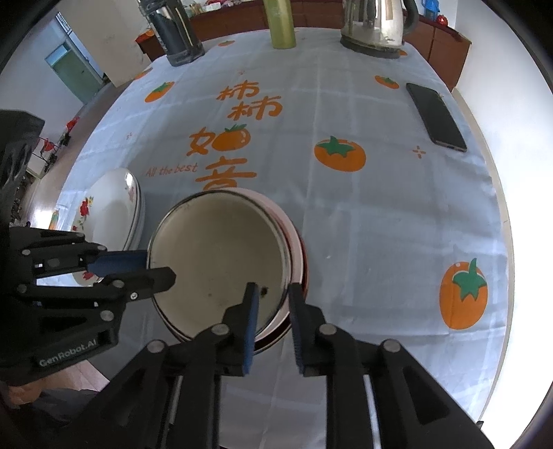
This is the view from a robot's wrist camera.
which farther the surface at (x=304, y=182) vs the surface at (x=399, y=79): the surface at (x=399, y=79)
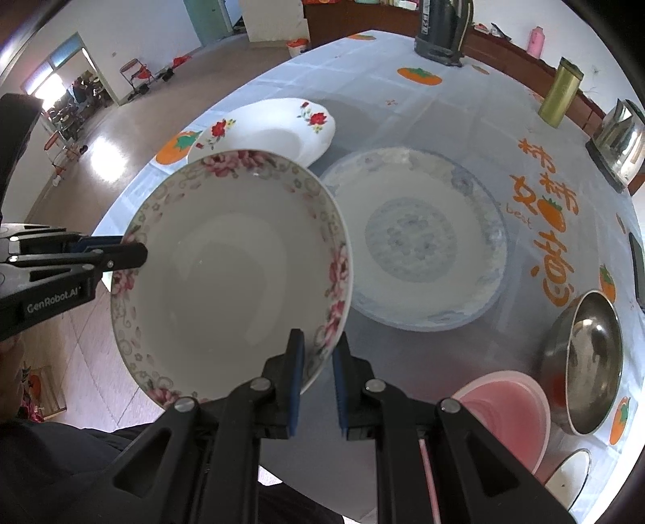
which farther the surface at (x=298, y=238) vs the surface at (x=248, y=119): the surface at (x=248, y=119)
